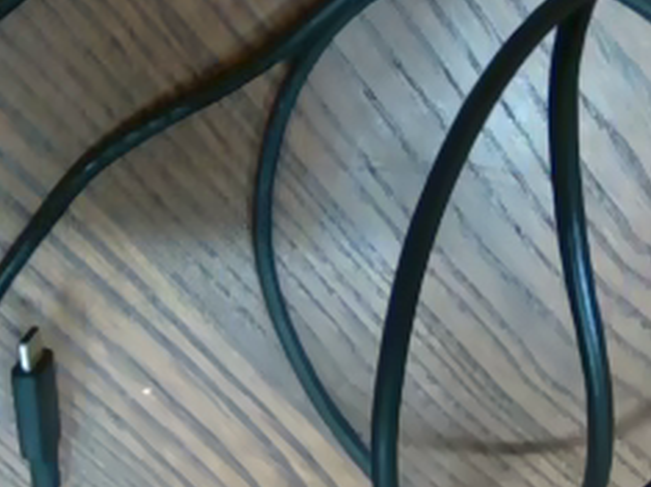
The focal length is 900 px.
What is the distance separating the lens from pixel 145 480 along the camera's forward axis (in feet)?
0.713

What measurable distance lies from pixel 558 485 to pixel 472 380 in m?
0.042

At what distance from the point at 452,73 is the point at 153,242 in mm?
74

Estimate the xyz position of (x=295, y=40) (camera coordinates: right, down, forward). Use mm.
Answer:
(-6, -41, 184)

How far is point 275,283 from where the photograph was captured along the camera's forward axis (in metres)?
0.202

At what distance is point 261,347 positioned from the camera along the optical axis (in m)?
0.209

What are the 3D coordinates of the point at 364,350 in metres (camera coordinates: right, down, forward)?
(0.009, 0.025, 0.213)

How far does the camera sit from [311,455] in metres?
0.221

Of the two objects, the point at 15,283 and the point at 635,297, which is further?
the point at 635,297

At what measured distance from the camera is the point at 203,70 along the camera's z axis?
18.6 centimetres

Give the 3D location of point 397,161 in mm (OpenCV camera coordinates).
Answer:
(16, -18, 198)

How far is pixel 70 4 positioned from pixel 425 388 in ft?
0.388

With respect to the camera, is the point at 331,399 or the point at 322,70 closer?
the point at 322,70

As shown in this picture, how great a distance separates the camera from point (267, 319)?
20.7cm

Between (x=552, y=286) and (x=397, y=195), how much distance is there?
0.045m

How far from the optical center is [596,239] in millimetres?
211

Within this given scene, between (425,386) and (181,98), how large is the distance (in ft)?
0.295

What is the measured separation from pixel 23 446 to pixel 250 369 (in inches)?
2.17

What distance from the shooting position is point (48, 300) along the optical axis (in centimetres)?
19.9

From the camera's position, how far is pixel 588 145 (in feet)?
0.662
